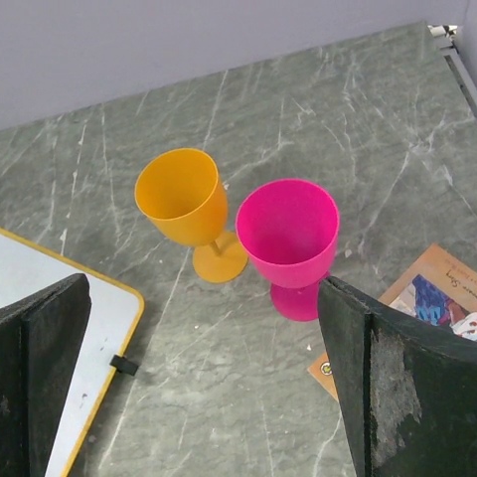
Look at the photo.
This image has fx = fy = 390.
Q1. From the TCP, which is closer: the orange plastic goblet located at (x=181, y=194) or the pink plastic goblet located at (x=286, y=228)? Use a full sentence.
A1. Checking the orange plastic goblet located at (x=181, y=194) against the pink plastic goblet located at (x=286, y=228), the one nearer my gripper is the pink plastic goblet.

